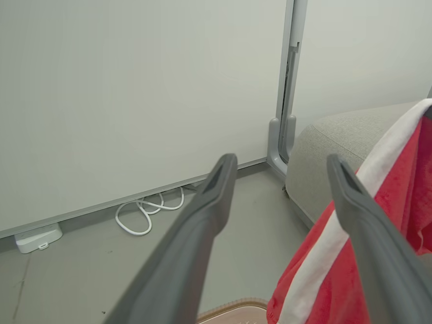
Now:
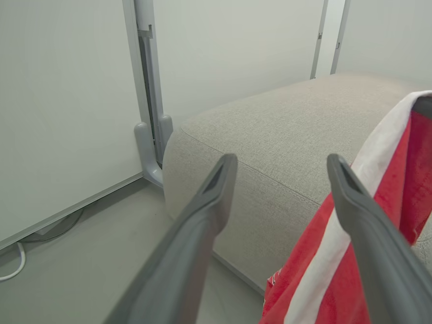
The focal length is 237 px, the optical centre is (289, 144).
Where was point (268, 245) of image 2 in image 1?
hidden
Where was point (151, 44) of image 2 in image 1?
[296, 57]
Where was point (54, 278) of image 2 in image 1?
hidden
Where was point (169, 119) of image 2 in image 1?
[294, 119]
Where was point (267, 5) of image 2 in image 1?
[396, 26]
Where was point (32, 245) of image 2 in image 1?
[189, 191]
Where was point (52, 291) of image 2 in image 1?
hidden
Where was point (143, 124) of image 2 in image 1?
[276, 119]
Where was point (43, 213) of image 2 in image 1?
[201, 171]
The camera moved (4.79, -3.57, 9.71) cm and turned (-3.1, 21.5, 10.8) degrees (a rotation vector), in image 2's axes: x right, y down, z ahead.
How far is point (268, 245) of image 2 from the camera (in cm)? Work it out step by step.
Same point in image 1: hidden, so can't triangulate
Depth ≈ 38.2 cm
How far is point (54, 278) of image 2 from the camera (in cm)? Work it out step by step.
Same point in image 1: hidden, so can't triangulate
Depth ≈ 50.0 cm
